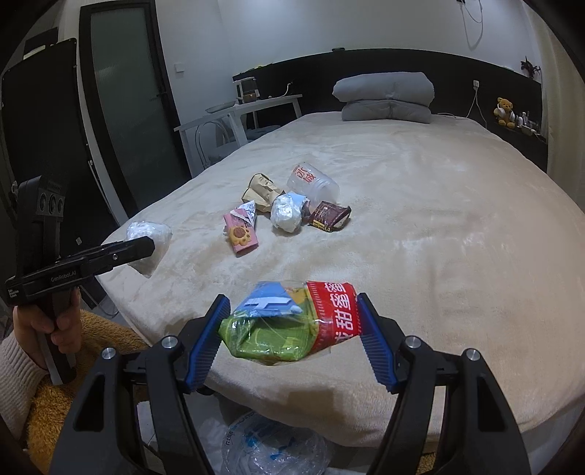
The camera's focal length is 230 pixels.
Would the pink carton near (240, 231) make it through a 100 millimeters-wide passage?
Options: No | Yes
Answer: Yes
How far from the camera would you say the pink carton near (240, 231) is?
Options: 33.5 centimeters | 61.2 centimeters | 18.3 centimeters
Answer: 33.5 centimeters
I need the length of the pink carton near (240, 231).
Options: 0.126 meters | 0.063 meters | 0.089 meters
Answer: 0.063 meters
